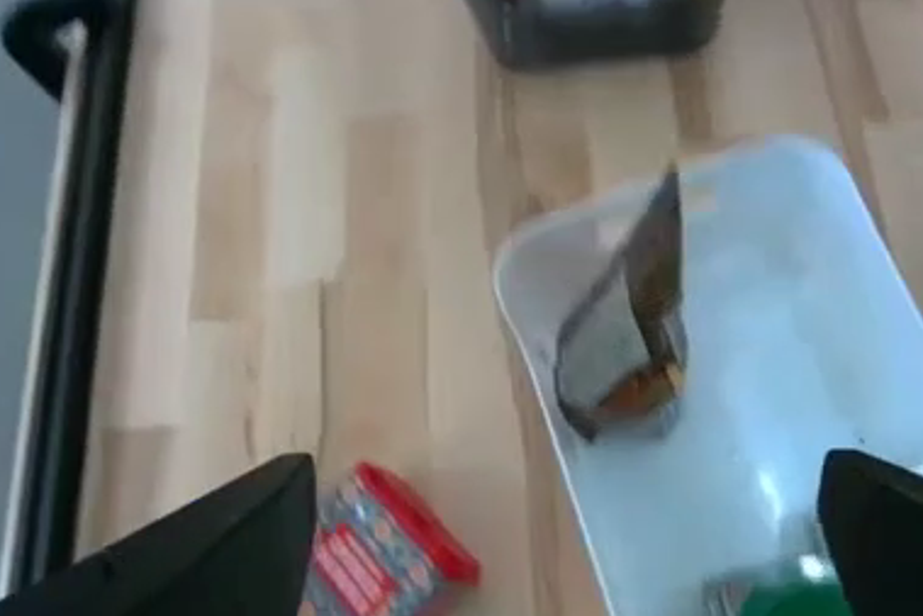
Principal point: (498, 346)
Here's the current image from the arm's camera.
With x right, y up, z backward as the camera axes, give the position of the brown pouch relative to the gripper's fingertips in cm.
(3.8, 0.6, -20.3)
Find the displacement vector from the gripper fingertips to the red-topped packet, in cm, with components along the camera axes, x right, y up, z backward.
(-5.3, -6.9, -20.4)
